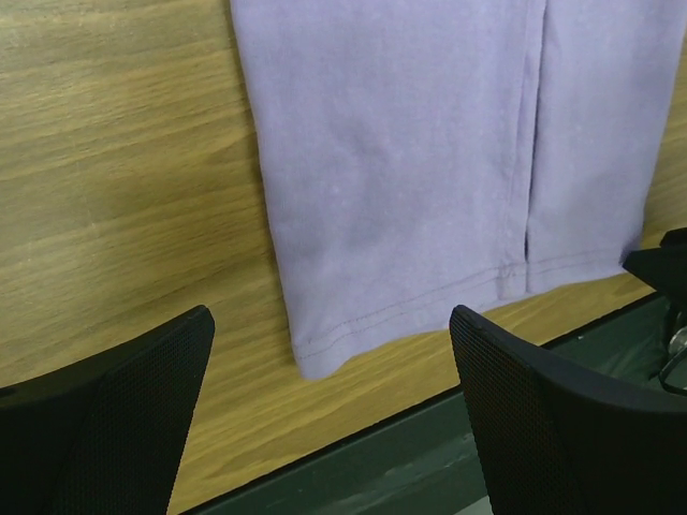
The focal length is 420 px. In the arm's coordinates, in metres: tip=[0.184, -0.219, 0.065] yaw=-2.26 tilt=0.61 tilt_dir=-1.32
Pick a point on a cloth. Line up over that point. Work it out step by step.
Cloth: pixel (458, 150)
Going straight down, the gripper lands at: (288, 263)
Offset right in the image ≈ 0.088 m
Offset up in the image ≈ 0.045 m
Image right, in the arm's axes = (cos(yaw), sin(yaw)) = (cos(-2.26), sin(-2.26)) = (-0.636, -0.772)
Image up, in the arm's axes = (-sin(yaw), cos(yaw)) = (0.772, -0.636)
Move = offset right × image right + offset up × image up = 0.088 × (-0.636, -0.772) + 0.045 × (0.772, -0.636) = (-0.021, -0.097) m
Target = tip + move = (0.184, -0.219) + (-0.021, -0.097) = (0.163, -0.316) m
Length of the move = √((-0.021)² + (-0.097)²) = 0.099 m
Already lined up (within 0.02 m)? 0.099 ≥ 0.02, so no
